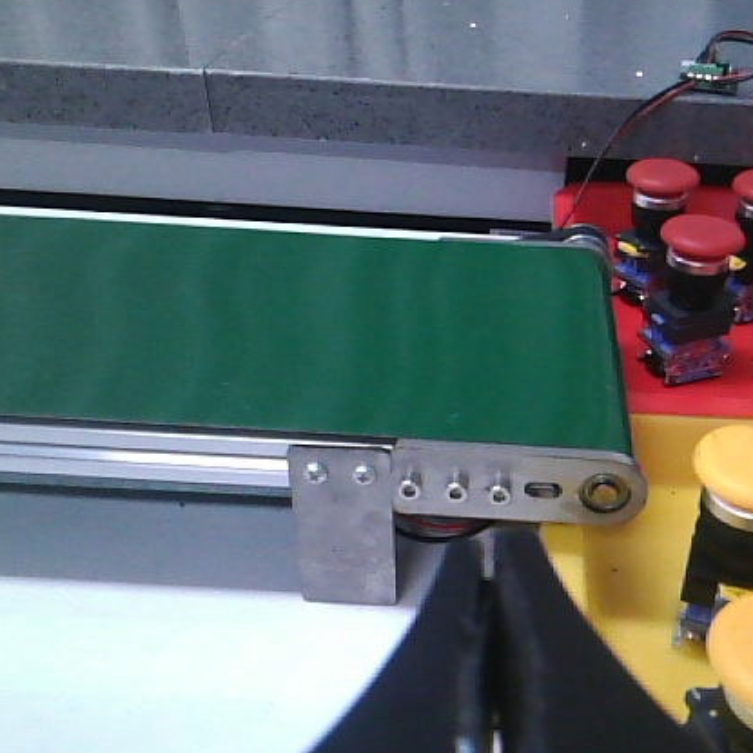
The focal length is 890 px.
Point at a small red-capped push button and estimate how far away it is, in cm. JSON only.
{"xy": [657, 178], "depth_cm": 46.5}
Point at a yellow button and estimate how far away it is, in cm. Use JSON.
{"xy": [750, 465], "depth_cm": 26.8}
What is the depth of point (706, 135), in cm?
53.4
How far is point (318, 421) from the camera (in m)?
0.291
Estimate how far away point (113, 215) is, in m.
0.586
